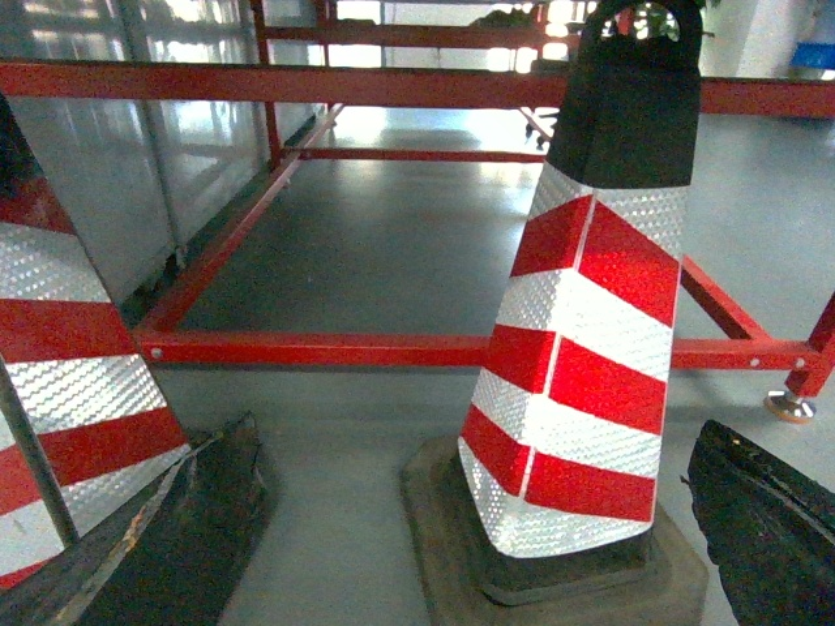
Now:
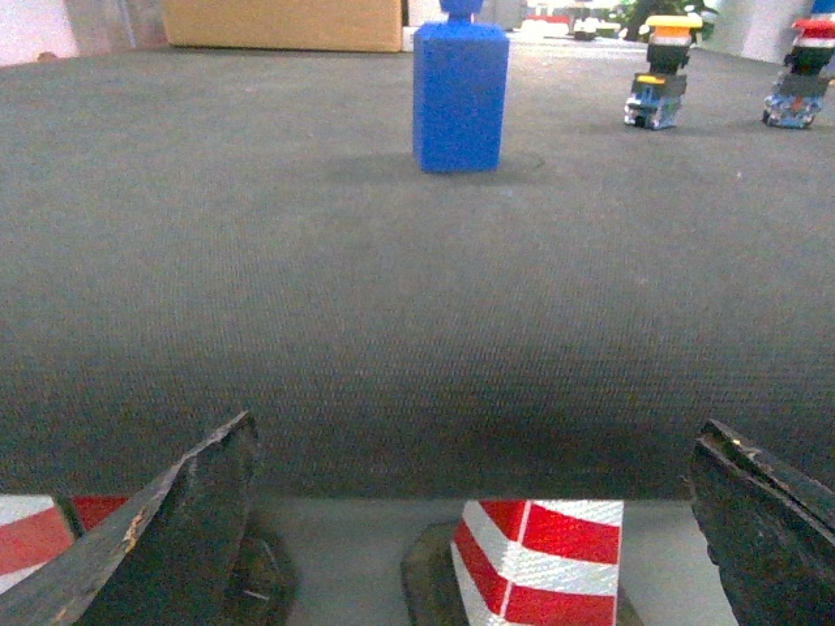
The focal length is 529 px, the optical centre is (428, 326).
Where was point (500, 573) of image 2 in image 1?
[522, 441]
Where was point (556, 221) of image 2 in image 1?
out of view
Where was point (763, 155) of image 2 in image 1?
out of view
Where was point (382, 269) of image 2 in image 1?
out of view
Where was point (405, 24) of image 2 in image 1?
out of view
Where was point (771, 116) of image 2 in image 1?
out of view
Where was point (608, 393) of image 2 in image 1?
out of view
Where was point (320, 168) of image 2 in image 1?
out of view
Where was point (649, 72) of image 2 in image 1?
out of view
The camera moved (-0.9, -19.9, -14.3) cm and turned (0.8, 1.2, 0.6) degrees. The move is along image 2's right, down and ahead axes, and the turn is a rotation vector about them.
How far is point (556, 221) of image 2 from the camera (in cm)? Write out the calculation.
In image 1: out of view, so can't triangulate
Depth ≈ 25.1 cm
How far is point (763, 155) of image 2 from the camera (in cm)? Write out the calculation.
In image 1: out of view, so can't triangulate
Depth ≈ 37.1 cm
